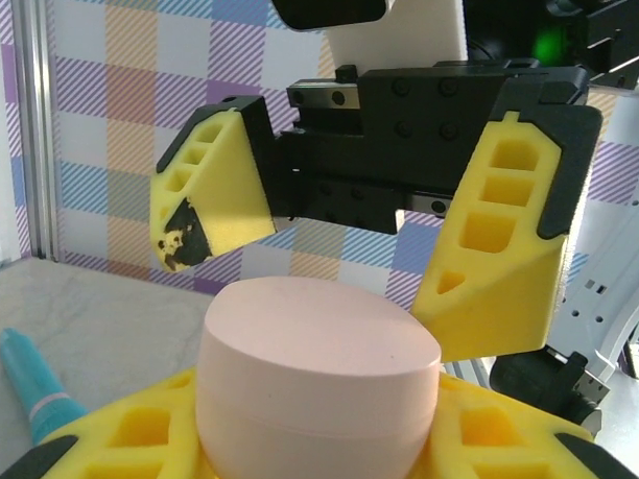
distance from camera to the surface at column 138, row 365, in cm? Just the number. 48.9
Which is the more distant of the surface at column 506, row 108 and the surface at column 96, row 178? surface at column 96, row 178
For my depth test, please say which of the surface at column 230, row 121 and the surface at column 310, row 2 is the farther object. surface at column 230, row 121
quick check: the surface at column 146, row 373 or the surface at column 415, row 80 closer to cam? surface at column 415, row 80
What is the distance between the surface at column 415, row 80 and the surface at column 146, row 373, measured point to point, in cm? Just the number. 46.7
